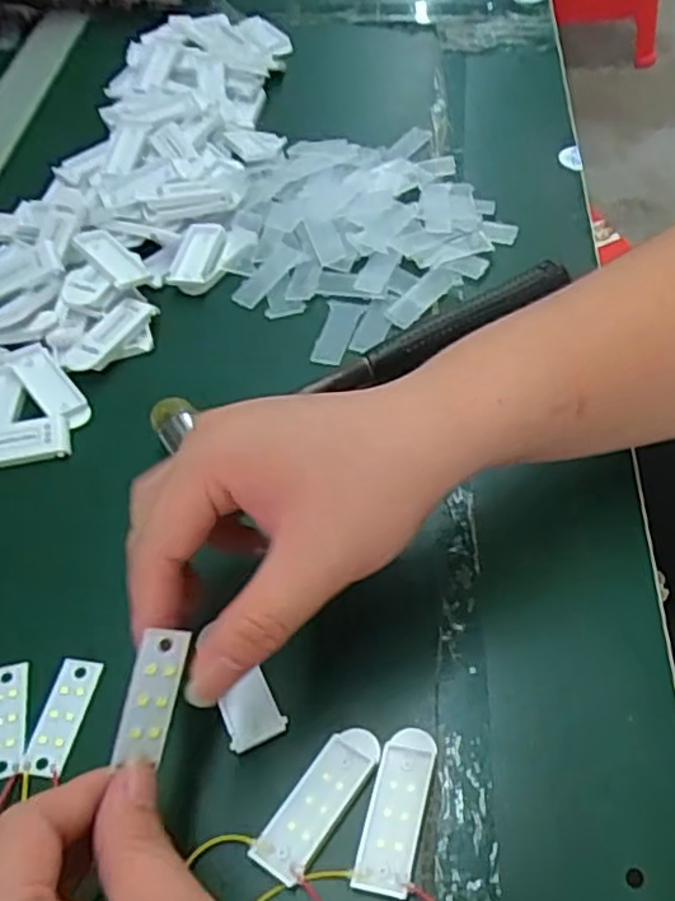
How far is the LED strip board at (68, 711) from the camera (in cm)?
29.3
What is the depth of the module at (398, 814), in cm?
27.0
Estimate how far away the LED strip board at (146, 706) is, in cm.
23.9
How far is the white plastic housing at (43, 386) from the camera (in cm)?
38.6
